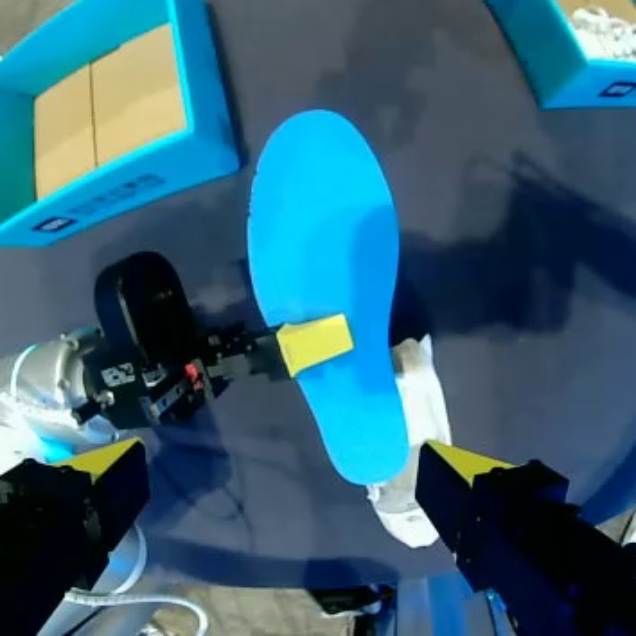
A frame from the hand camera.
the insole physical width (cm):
8.0
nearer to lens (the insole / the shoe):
insole
